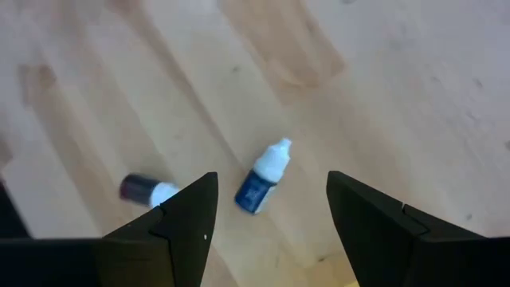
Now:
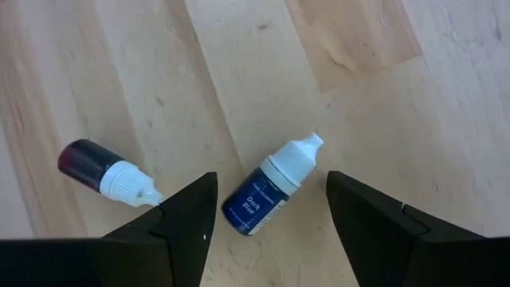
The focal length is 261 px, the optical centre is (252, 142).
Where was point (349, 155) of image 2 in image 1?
[312, 146]
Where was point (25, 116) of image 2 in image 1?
[84, 165]
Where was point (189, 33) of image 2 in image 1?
[185, 84]
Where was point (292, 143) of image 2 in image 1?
[271, 147]
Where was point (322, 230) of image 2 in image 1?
[305, 200]
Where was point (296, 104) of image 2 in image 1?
[270, 119]
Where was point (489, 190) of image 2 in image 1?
[408, 150]
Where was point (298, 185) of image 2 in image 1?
[281, 174]
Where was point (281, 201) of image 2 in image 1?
[272, 186]
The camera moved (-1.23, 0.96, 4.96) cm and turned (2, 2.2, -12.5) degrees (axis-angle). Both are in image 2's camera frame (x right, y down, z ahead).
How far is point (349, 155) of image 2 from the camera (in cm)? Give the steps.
In image 1: (312, 146)
Lens distortion: small
Without the rotation = (312, 146) rotated by (-2, -2.2, 12.5) degrees = (298, 167)
Disparity in x = 298 - 349 = -51 px
Pixels from centre = 298 - 252 = 46 px
Depth = (focal length × move right - pixels from centre × move ahead) / disparity = (261 × (-1.23) - 46 × 4.96) / (-51) = (-321.03 - 228.16) / (-51) = -549.19 / (-51) = 10.8 cm
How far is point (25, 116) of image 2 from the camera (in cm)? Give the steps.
In image 1: (84, 165)
Lens distortion: small
Without the rotation = (84, 165) rotated by (-2, -2.2, 12.5) degrees = (67, 136)
Disparity in x = 67 - 25 = 42 px
Pixels from centre = 67 - 252 = -185 px
Depth = (focal length × move right - pixels from centre × move ahead) / disparity = (261 × (-1.23) - (-185) × 4.96) / 42 = (-321.03 - (-917.6)) / 42 = 596.57 / 42 = 14.2 cm
